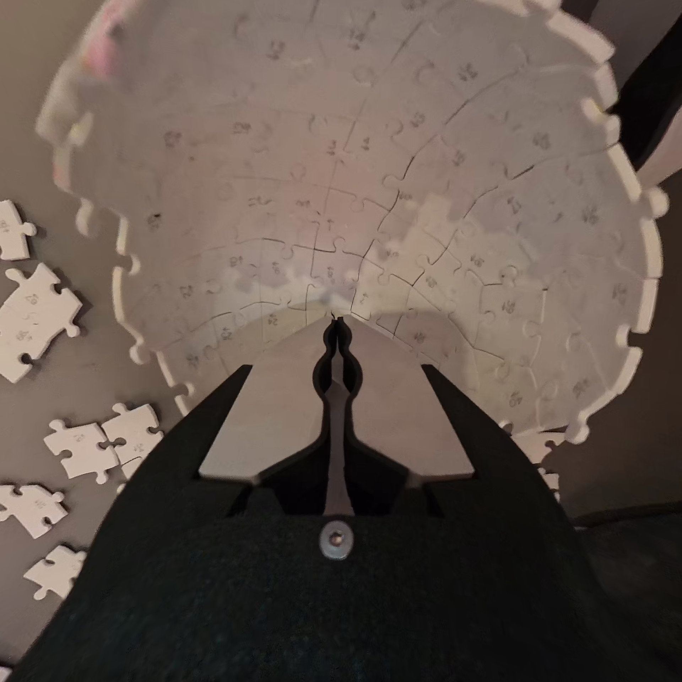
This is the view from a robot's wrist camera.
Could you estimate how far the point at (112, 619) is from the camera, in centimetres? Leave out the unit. 4.1
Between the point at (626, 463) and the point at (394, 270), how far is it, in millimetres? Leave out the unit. 215
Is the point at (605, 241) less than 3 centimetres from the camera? nope
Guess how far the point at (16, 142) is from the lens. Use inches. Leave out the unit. 4.9
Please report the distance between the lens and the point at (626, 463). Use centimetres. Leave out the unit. 19.4
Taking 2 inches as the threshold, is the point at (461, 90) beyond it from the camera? yep
